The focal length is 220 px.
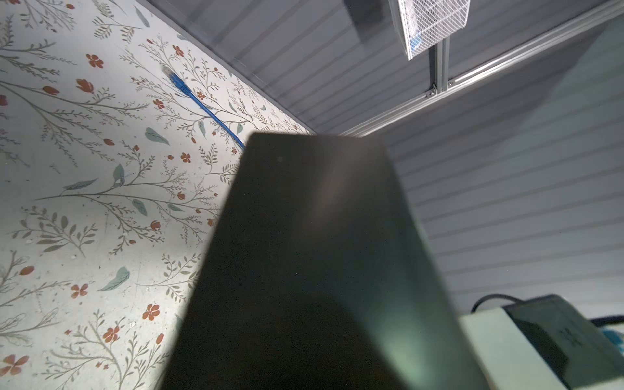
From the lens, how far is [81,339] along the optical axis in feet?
0.647

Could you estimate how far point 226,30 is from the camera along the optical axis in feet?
1.514

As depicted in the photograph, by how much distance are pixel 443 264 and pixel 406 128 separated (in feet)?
1.553

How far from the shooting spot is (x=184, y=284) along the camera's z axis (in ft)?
0.937

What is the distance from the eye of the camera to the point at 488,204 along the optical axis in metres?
0.684

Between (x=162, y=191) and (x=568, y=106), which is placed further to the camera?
(x=568, y=106)

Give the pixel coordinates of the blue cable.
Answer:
[202, 108]

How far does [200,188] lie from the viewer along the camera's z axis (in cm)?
34.7

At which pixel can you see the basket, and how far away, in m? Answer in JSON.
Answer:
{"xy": [432, 23], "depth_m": 0.409}

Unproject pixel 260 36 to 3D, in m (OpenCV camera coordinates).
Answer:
(-0.115, -0.331, 0.487)

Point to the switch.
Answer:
[321, 253]

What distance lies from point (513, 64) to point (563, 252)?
545 millimetres

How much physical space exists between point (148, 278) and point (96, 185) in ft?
0.364

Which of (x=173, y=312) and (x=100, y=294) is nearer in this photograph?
(x=100, y=294)

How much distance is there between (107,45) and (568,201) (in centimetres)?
104.2

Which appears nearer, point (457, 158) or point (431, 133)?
point (457, 158)

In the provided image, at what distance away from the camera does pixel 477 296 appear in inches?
26.40

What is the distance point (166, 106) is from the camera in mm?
336

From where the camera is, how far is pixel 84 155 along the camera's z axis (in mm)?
236

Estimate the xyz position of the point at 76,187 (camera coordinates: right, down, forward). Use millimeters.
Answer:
(-241, -7, 224)
